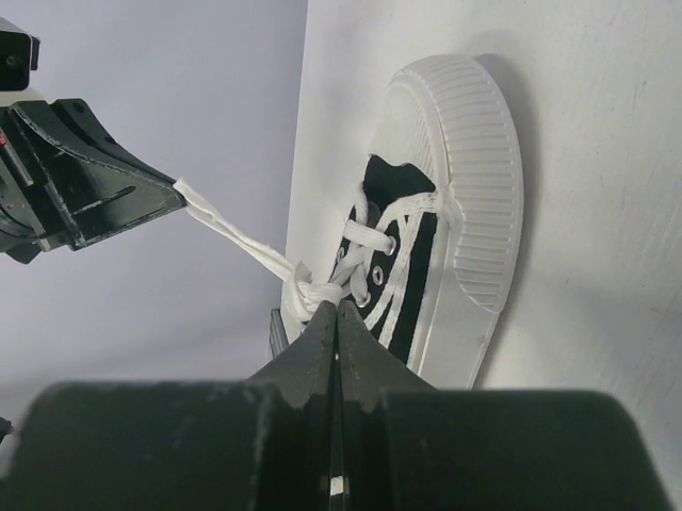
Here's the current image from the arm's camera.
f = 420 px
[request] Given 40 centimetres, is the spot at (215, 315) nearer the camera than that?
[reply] no
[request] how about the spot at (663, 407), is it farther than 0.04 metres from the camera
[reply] yes
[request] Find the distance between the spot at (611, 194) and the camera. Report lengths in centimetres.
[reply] 12.4 centimetres
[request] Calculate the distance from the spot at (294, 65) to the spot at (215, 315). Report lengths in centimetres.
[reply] 47.7 centimetres
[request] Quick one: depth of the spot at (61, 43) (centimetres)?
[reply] 56.8 centimetres
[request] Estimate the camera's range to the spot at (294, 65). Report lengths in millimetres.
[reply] 661 millimetres
